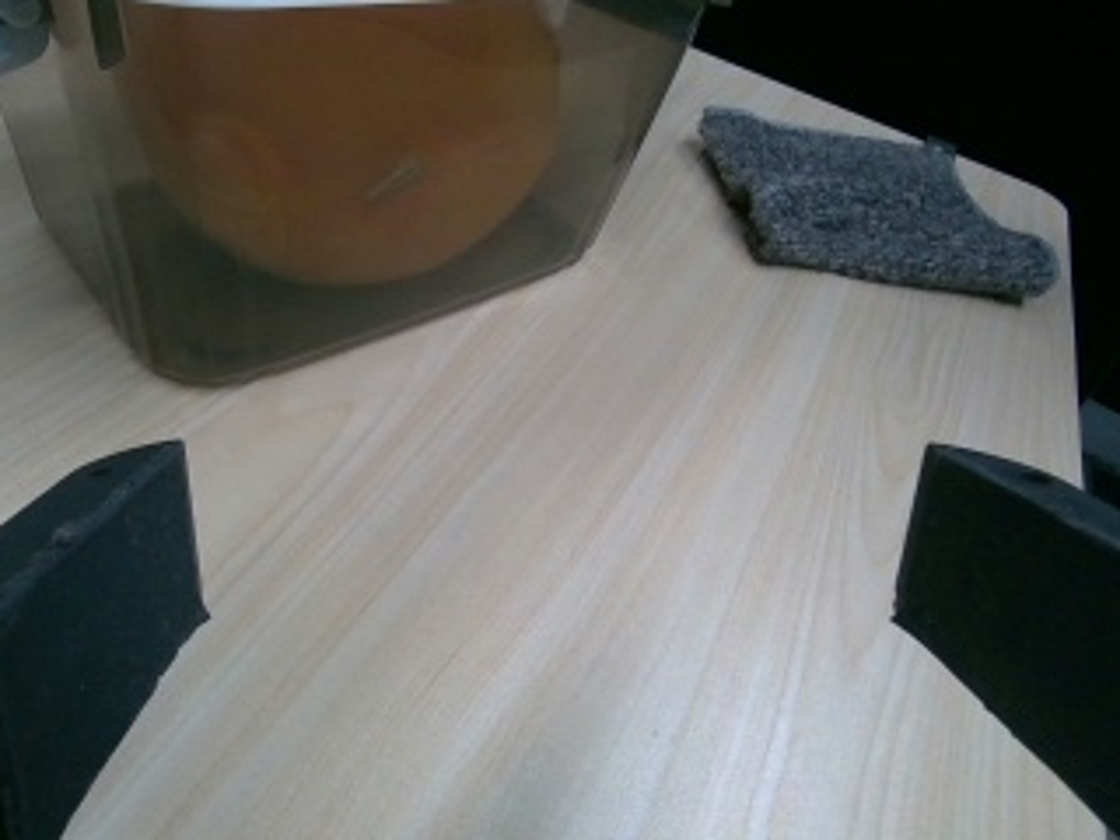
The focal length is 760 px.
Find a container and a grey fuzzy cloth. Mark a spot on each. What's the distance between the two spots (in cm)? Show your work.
Container: at (316, 169), depth: about 19.6 cm
Grey fuzzy cloth: at (859, 208), depth: about 37.7 cm
Gap across the image: about 23.5 cm
Depth gap = 37.7 - 19.6 = 18.1 cm
Distance = sqrt(gap across the image^2 + depth gap^2) = sqrt(23.5^2 + 18.1^2) = 29.7 cm
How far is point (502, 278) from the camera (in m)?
0.291
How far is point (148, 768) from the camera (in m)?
0.161
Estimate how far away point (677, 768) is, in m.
0.182
